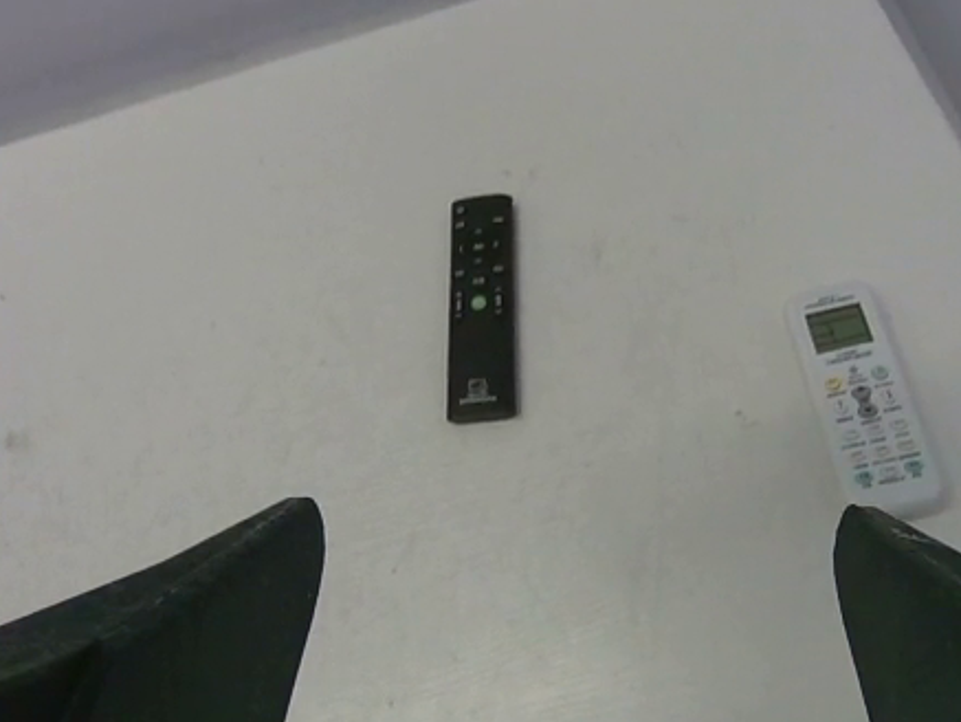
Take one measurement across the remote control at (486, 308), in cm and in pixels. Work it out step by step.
Actual span ≈ 3.9 cm
Edge pixels: (451, 308), (515, 308)
Span in pixels = 515 - 451 = 64 px
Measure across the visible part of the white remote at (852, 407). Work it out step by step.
Actual span ≈ 4.7 cm
Edge pixels: (822, 419), (906, 387)
Span in pixels = sqrt((906 - 822)^2 + (419 - 387)^2) = 90 px
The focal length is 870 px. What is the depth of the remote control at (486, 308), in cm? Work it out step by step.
Depth = focal length * actual span / span in pixels = 870 * 3.9 / 64 = 53.0 cm
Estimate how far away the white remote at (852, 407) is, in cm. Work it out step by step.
Depth = focal length * actual span / span in pixels = 870 * 4.7 / 90 = 45.4 cm
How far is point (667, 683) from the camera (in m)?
0.425
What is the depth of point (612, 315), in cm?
51.1
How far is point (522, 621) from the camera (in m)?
0.447
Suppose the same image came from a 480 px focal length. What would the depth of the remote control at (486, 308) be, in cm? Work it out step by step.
Depth = focal length * actual span / span in pixels = 480 * 3.9 / 64 = 29.2 cm
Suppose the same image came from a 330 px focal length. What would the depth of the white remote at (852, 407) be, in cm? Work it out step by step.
Depth = focal length * actual span / span in pixels = 330 * 4.7 / 90 = 17.2 cm
